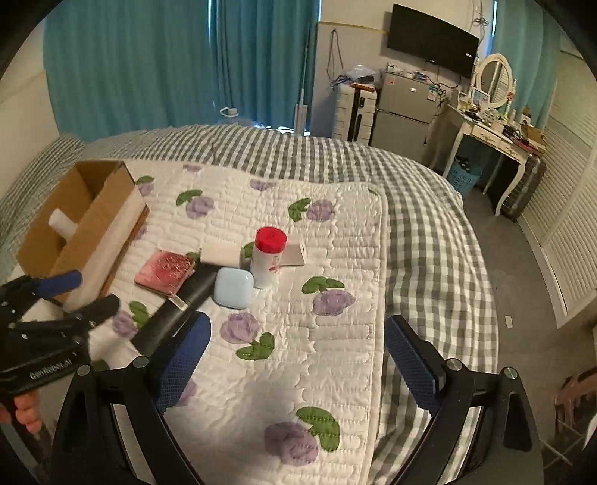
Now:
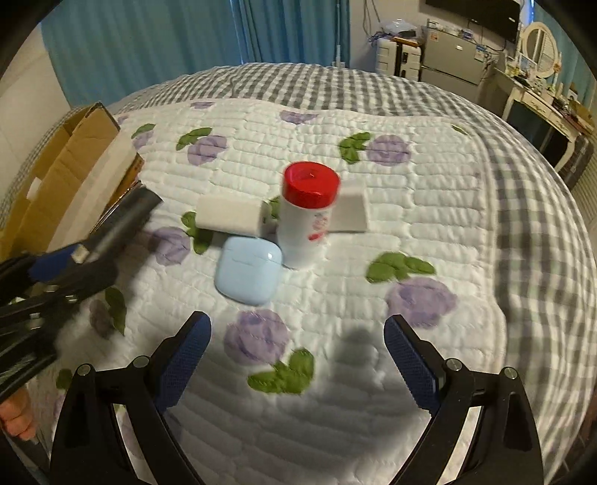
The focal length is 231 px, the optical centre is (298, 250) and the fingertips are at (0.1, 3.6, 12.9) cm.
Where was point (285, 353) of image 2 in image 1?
[257, 335]
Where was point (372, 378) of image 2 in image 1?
[308, 345]
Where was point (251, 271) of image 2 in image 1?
[235, 288]
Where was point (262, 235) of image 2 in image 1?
[241, 267]
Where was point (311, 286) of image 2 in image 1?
[271, 298]
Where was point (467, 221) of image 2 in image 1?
[366, 254]
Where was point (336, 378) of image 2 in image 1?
[288, 347]
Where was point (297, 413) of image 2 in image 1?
[266, 369]
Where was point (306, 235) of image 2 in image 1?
[268, 268]
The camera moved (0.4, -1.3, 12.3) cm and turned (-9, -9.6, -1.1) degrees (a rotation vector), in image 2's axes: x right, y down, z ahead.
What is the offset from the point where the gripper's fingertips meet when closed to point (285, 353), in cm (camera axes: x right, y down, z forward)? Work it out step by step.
Same point in image 1: (257, 335)
Lens distortion: small
Corrected for the turn = (257, 335) rotated by (9, 9.6, 1.1) degrees = (296, 294)
Shift in y = 294 − 353 = -59 px
Pixels from centre = 294 − 250 = 44 px
Depth = (focal length × move down − pixels from centre × move ahead) / shift = (231 × (-1.3) − 44 × 12.3) / (-59) = (-300.3 − 541.2) / (-59) = -841.5 / (-59) = 14.3 cm
Right of the camera ≈ -0.9 cm
Down from the camera ≈ 6.8 cm
From the fingertips = (right, down, depth) − fingertips = (-0.9, 6.8, 14.3) − (0.1, 3.6, 12.9) = (-1.0, 3.2, 1.4) cm
Between the fingers? no
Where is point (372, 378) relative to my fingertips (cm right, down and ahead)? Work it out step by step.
Same point in image 1: (308, 345)
Lens distortion: too large to triangulate
Depth ≈ 11.8 cm
Right of the camera ≈ 4.5 cm
Down from the camera ≈ 7.7 cm
From the fingertips = (right, down, depth) − fingertips = (4.5, 7.7, 11.8) − (0.1, 3.6, 12.9) = (4.4, 4.1, -1.1) cm
Between the fingers? no
